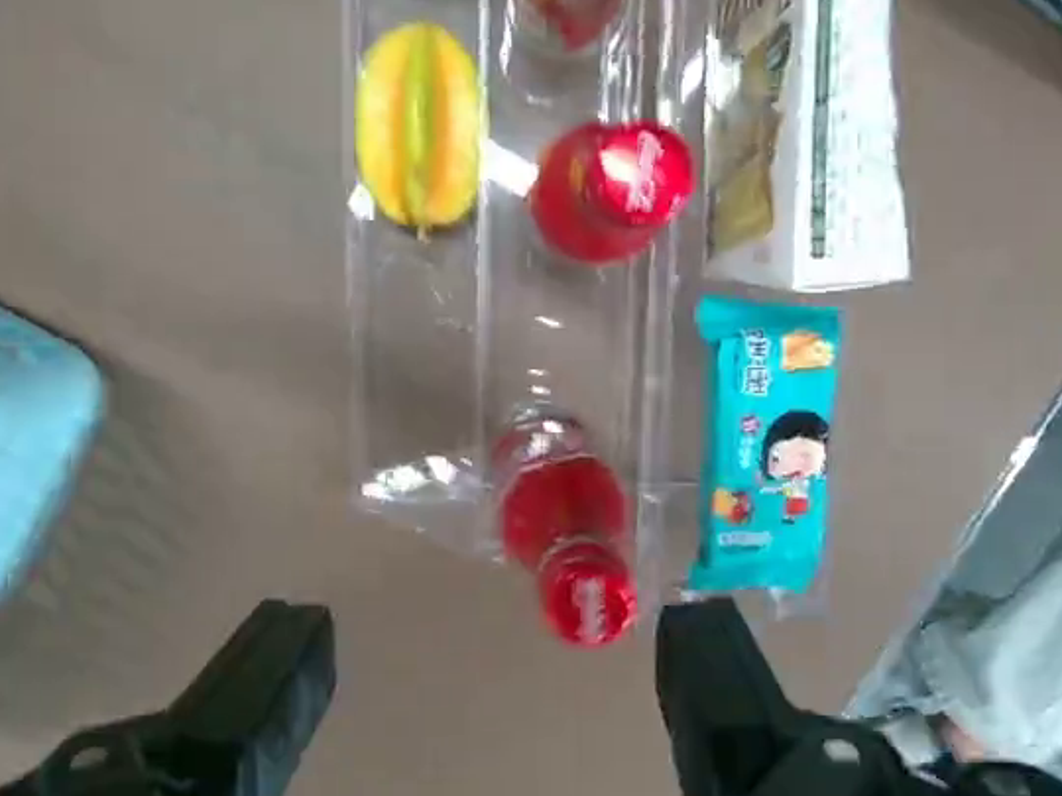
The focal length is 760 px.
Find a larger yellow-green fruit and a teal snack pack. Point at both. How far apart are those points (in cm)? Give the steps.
Larger yellow-green fruit: at (417, 93), depth: about 37.8 cm
Teal snack pack: at (775, 350), depth: about 29.1 cm
Gap in the image plane: about 20.1 cm
Depth gap = 37.8 - 29.1 = 8.7 cm
Total distance = sqrt(gap in the image plane^2 + depth gap^2) = sqrt(20.1^2 + 8.7^2) = 21.9 cm
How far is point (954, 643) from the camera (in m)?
0.726
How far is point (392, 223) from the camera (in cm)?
45.2
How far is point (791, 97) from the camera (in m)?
0.223
